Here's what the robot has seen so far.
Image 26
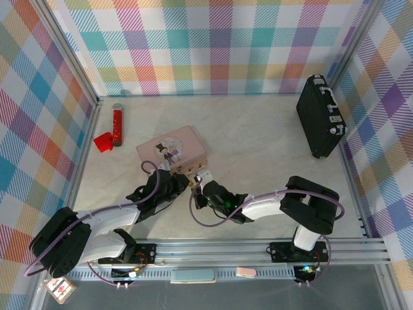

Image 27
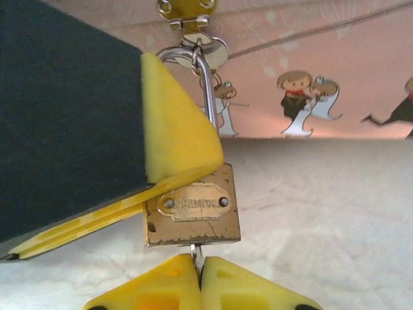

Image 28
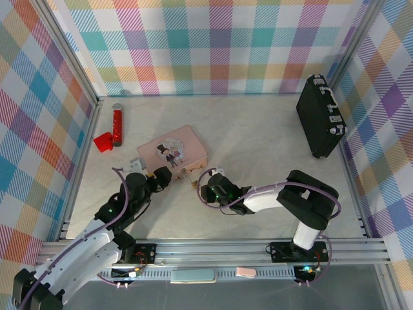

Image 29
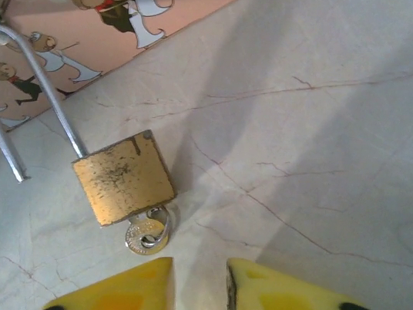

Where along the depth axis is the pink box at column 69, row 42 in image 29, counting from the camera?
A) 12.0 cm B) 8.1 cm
A
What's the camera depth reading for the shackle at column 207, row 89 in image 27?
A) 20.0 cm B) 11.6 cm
B
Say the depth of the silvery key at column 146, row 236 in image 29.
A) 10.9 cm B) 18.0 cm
A
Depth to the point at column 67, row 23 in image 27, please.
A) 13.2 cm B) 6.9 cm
B
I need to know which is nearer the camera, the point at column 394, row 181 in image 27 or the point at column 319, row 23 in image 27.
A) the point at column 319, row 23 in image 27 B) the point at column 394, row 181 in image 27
A
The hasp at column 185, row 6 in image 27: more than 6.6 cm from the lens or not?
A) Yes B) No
A
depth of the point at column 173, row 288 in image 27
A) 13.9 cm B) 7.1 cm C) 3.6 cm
B
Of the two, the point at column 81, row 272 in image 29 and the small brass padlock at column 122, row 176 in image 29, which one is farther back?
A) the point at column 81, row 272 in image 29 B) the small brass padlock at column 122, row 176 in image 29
A
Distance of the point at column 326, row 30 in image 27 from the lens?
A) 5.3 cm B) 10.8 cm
B
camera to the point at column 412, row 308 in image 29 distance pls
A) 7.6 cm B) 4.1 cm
A
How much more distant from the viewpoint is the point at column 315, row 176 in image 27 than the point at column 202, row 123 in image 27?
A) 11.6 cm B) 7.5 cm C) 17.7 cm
B
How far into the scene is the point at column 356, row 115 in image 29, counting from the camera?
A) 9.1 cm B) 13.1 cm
A
